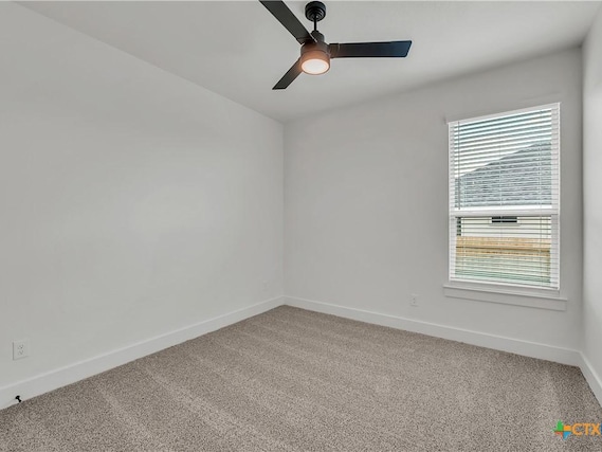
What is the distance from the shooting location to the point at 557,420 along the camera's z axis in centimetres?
175

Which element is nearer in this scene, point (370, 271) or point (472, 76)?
point (472, 76)

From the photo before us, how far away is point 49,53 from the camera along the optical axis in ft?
6.96

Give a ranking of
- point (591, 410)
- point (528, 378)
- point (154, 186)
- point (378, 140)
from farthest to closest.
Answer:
1. point (378, 140)
2. point (154, 186)
3. point (528, 378)
4. point (591, 410)

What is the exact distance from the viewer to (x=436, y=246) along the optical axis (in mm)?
3046

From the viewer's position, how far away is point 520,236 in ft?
8.66

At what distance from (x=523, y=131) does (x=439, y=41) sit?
1.10 meters

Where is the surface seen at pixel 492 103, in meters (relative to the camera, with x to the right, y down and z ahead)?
(1.75, -1.12, 2.73)

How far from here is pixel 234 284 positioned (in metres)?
3.54

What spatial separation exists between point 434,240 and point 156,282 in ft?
8.93

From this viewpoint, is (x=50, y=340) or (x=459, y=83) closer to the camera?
(x=50, y=340)

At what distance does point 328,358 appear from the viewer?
259cm

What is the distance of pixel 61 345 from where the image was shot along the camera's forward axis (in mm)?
2186

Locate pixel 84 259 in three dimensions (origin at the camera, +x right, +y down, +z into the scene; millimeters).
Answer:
(-1639, 255, 2300)

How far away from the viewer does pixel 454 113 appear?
2919mm

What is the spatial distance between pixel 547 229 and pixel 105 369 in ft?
12.4

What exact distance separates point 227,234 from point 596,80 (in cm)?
336

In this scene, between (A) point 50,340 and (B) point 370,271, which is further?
(B) point 370,271

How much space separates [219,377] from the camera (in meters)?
2.29

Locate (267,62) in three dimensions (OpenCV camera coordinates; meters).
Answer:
(-0.29, -1.42, 2.63)

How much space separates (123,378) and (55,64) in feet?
7.63

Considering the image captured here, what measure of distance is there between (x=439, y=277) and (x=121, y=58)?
3494 millimetres

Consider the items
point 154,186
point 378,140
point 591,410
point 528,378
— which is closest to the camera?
point 591,410
